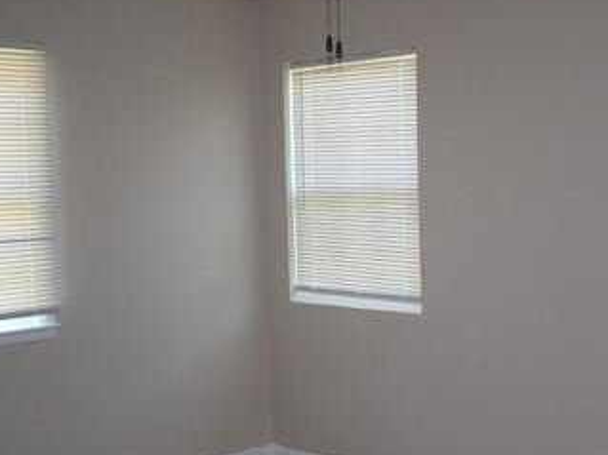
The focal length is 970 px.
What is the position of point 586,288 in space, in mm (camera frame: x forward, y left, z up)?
(3818, -1133, -243)

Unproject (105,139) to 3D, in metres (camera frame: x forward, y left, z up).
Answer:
(4.63, 0.91, 0.40)

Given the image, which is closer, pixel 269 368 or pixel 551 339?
pixel 551 339

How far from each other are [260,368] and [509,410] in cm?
156

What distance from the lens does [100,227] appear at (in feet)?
15.2

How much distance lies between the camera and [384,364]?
466cm

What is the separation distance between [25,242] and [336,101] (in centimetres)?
161

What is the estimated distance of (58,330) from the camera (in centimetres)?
448

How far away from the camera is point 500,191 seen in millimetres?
4117

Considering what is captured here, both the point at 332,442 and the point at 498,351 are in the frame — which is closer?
the point at 498,351

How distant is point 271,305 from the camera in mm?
5215

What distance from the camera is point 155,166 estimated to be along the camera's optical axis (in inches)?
189

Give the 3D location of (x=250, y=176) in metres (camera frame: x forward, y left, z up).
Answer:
(5.17, 0.27, 0.27)

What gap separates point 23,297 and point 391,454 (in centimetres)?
184

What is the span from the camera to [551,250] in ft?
12.9

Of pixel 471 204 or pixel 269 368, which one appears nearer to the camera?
pixel 471 204

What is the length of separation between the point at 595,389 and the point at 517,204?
837 millimetres

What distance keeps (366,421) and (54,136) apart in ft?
6.50

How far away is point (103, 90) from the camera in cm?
462

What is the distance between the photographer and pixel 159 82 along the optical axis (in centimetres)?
480

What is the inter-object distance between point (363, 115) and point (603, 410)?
1.83 metres
